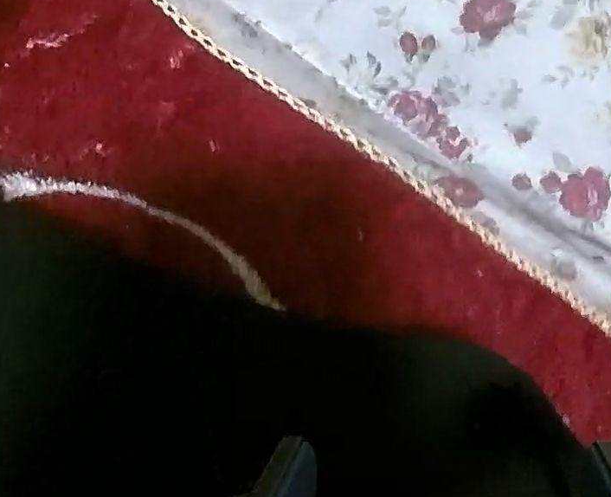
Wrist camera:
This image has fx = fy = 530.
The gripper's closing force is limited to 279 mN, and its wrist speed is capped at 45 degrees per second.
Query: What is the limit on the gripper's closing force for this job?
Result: 279 mN
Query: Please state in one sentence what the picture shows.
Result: The picture shows a red textile with a braided edge lying beside a white floral fabric, with a large dark area in the foreground.
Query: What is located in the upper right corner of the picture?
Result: White fabric with a floral print
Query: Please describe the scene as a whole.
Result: A plush red textile with a pale curved line runs diagonally across the view, bordered by a light braided trim. Beyond the trim, at the upper right, lies a white fabric printed with reddish flowers. A large, nearly black shape fills the lower part of the view, and the tips of a gripper are visible at the bottom edge.
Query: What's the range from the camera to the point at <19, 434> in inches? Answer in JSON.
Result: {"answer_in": 4.4}
